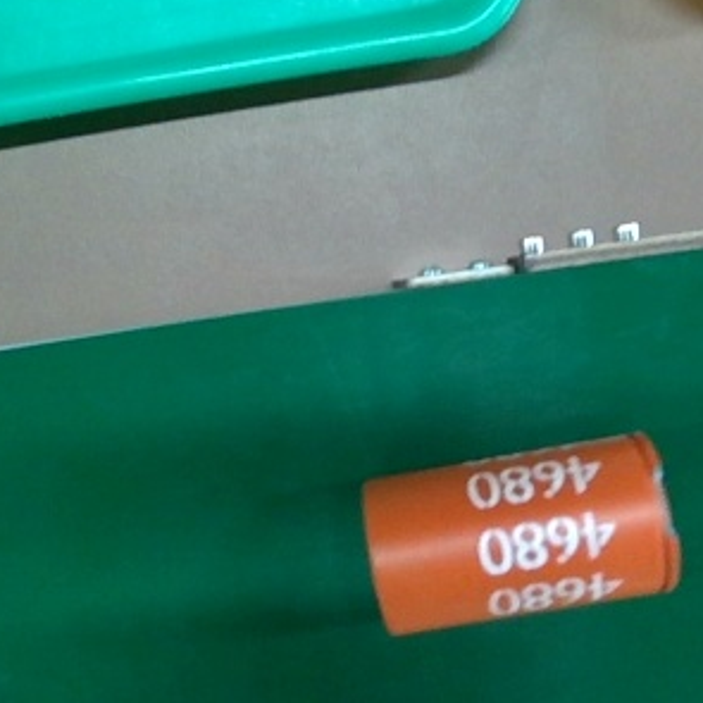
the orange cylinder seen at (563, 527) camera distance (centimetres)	25
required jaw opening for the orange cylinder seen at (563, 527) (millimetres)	43
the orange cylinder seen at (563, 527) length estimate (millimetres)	81
